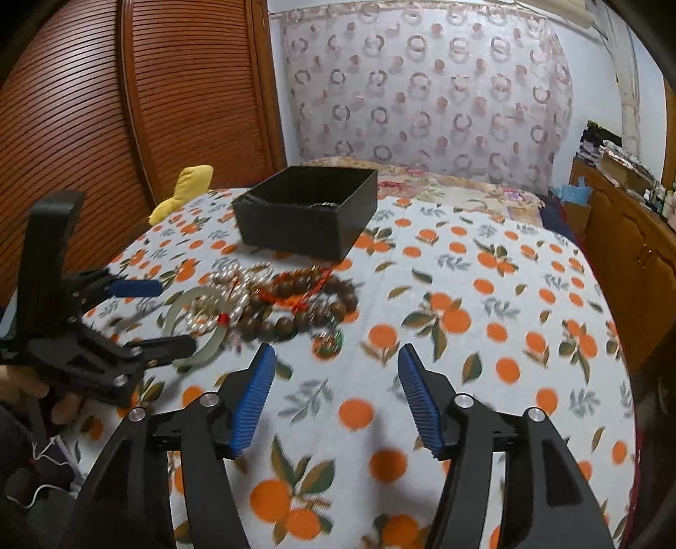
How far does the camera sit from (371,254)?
10.23 inches

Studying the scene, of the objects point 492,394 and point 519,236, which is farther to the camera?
point 519,236

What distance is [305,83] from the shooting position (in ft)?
5.589

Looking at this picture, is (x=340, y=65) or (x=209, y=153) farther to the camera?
(x=340, y=65)

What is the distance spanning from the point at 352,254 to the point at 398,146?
1961 millimetres

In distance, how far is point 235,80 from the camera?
86.5cm

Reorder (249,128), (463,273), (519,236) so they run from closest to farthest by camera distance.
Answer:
(463,273) < (519,236) < (249,128)

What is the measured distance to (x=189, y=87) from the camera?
0.673m

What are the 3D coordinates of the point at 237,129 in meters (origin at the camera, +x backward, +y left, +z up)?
(-1.008, 0.467, 0.739)

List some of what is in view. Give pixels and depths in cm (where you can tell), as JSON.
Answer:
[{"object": "wooden slatted door", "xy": [127, 106]}, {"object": "patterned curtain", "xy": [423, 93], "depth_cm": 147.2}]

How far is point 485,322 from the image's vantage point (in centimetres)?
18.3

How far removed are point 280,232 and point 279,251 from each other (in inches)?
1.04

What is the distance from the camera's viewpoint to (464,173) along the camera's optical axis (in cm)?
175.3

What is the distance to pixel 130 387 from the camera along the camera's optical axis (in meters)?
0.099

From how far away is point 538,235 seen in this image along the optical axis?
272 millimetres

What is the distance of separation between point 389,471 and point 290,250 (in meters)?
0.222

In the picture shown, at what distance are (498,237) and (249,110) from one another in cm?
127.1

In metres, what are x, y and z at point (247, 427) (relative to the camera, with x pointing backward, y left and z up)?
(-0.073, 0.029, -0.047)
